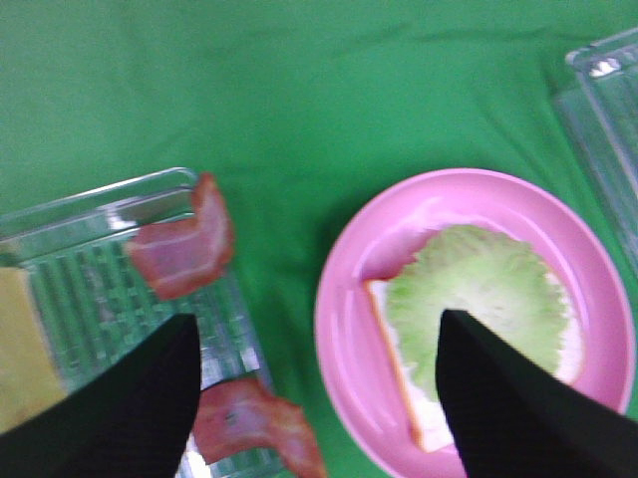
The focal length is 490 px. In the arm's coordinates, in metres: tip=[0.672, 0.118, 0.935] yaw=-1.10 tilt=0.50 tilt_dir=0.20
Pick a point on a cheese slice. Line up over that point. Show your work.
Cheese slice: pixel (32, 387)
Spot straight below the gripper: (263, 301)
Gap right in the image: about -0.126 m
Gap up in the image: about -0.047 m
Image right, in the arm's axes = (cos(yaw), sin(yaw)) = (cos(-1.10), sin(-1.10)) = (0.454, -0.891)
Image up, in the arm's axes = (-sin(yaw), cos(yaw)) = (0.891, 0.454)
Move = gap right * image right + gap up * image up = -0.126 * (0.454, -0.891) + (-0.047) * (0.891, 0.454) = (-0.099, 0.091) m
Goal = tip + move = (0.672, 0.118) + (-0.099, 0.091) = (0.573, 0.209) m
Length of the move = sqrt((-0.099)^2 + 0.091^2) = 0.134 m
Lined up already (within 0.02 m)? 0.134 >= 0.02, so no
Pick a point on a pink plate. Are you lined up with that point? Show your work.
Pink plate: pixel (391, 228)
Spot straight below the gripper: (263, 301)
Gap right in the image: about 0.085 m
Gap up in the image: about 0.050 m
Image right, in the arm's axes = (cos(yaw), sin(yaw)) = (cos(-1.10), sin(-1.10)) = (0.454, -0.891)
Image up, in the arm's axes = (-sin(yaw), cos(yaw)) = (0.891, 0.454)
Move = gap right * image right + gap up * image up = 0.085 * (0.454, -0.891) + 0.050 * (0.891, 0.454) = (0.083, -0.053) m
Goal = tip + move = (0.672, 0.118) + (0.083, -0.053) = (0.755, 0.065) m
Length of the move = sqrt(0.083^2 + (-0.053)^2) = 0.098 m
Lined up (within 0.02 m)? 0.098 >= 0.02, so no
